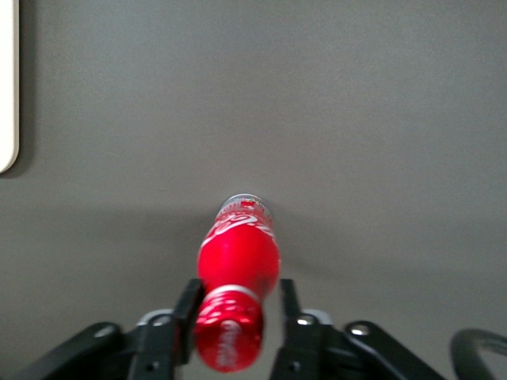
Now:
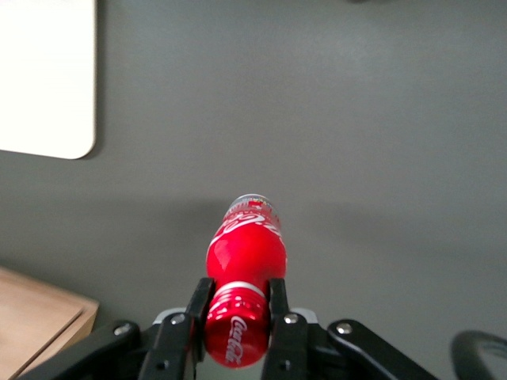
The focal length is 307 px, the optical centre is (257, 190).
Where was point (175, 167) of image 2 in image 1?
[139, 189]
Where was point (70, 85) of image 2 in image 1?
out of view
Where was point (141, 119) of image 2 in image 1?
[89, 117]
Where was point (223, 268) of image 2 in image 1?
moved
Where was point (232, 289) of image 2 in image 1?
moved
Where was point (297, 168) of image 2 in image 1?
[322, 192]
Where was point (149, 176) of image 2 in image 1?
[100, 203]
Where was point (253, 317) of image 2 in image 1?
moved
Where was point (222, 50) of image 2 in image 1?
[210, 15]
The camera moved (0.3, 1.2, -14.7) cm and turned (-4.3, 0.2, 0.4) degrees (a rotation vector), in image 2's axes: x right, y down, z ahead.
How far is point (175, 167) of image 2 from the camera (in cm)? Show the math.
Match in image 1: (139, 189)
Lens distortion: small
With the camera's turn undone = (139, 189) rotated by (4.3, -0.2, -0.4) degrees = (137, 167)
Shift in x = 137 - 175 = -38 px
Pixels from centre = 137 - 257 = -120 px
Depth = (focal length * move right - pixels from centre * move ahead) / shift = (307 * 0.3 - (-120) * (-14.7)) / (-38) = (92.1 - 1764) / (-38) = -1671.9 / (-38) = 44.0 cm
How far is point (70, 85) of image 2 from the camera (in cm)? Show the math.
Match in image 1: out of view, so can't triangulate
Depth by eye ≈ 41.4 cm
